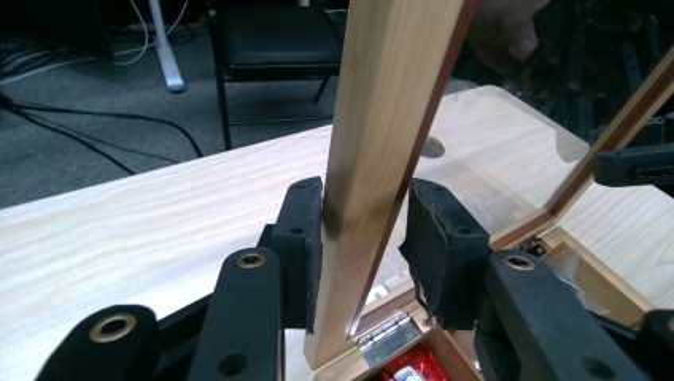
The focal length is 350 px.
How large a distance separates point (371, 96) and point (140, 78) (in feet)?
5.81

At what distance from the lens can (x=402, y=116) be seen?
77mm

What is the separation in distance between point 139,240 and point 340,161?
0.28 m

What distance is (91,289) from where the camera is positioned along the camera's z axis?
0.26 meters

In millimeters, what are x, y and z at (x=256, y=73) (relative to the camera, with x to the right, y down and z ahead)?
(-234, -341, 1005)

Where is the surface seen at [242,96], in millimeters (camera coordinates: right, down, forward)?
(-427, -427, 1555)

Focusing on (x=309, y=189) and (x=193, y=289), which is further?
(x=193, y=289)

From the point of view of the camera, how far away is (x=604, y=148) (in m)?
0.23

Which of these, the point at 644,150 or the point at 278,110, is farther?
the point at 278,110

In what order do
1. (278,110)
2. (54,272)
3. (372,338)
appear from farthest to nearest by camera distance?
(278,110) → (54,272) → (372,338)

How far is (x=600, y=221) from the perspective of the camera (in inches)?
15.73

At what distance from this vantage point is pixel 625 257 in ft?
1.20

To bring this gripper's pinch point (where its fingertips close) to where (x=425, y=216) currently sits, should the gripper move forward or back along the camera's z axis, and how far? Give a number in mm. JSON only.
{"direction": "back", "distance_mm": 23}

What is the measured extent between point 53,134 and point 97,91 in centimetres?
29.0

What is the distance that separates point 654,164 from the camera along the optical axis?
199 millimetres

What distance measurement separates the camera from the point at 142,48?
1654 millimetres

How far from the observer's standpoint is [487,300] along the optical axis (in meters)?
0.07

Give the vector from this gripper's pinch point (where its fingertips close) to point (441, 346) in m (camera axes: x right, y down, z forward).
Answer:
(0.053, 0.087, 0.093)

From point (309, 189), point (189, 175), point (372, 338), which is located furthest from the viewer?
point (189, 175)

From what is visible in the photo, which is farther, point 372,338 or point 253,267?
point 372,338

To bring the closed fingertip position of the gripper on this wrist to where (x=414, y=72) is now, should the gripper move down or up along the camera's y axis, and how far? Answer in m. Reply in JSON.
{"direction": "up", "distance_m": 0.032}

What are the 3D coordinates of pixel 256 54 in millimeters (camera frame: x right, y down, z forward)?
(-230, -390, 986)

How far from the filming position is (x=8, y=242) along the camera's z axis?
11.03 inches

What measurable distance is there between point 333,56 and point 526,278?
1.07 metres

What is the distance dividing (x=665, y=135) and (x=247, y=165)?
1.150 ft

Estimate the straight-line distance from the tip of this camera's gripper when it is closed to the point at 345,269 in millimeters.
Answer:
20

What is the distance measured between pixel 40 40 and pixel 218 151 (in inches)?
35.68
